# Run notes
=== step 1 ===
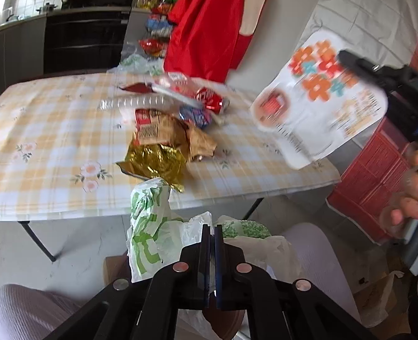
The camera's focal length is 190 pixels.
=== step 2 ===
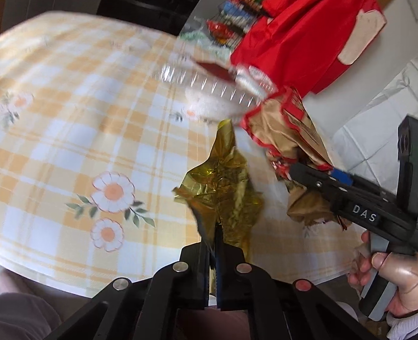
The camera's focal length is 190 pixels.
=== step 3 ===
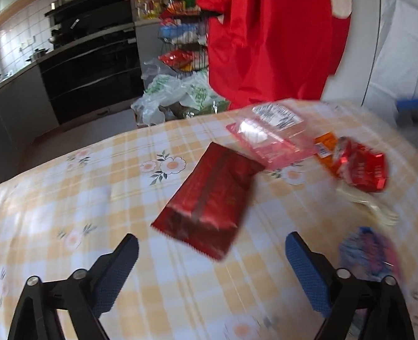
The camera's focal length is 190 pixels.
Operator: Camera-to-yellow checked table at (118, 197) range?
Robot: 23.9 centimetres.
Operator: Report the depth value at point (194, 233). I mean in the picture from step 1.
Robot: 12.9 centimetres.
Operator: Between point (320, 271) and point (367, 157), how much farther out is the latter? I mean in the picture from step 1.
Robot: 47.0 centimetres.
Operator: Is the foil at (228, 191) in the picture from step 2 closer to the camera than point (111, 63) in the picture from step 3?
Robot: Yes.
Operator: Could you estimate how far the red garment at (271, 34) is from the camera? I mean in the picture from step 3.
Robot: 30.1 centimetres.
